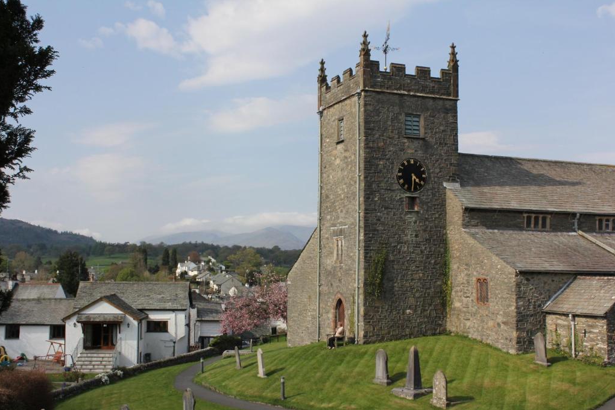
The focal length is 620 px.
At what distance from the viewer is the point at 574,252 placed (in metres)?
31.2

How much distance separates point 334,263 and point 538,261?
10.5 metres

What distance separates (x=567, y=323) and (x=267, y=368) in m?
14.4

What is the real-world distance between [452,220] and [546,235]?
518 centimetres

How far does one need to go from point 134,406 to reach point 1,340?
2914 centimetres

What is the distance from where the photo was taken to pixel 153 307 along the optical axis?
51371 mm

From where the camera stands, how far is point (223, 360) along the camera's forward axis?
3928 centimetres

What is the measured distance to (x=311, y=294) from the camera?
37466 mm

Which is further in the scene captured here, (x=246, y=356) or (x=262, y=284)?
(x=262, y=284)

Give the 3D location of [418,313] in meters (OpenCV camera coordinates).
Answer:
(5.60, 5.48, 31.34)

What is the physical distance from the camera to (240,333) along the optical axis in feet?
197

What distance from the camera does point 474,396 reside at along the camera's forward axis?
23.6 meters

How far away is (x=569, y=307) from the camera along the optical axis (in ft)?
89.6

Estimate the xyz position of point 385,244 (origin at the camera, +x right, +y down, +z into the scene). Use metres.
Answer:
(3.93, 1.99, 31.19)

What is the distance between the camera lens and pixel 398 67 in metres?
32.2

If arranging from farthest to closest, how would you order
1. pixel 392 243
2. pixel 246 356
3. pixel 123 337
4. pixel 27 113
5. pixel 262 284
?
pixel 262 284
pixel 123 337
pixel 246 356
pixel 392 243
pixel 27 113

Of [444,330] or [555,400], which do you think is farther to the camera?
[444,330]

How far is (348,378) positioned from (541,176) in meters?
17.5

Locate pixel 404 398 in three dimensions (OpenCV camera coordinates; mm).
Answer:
(3771, 7505, 23981)

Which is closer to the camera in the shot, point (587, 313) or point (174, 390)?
point (587, 313)

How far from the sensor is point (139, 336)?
1866 inches

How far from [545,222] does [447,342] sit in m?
8.88

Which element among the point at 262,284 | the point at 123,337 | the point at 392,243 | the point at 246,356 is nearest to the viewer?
the point at 392,243
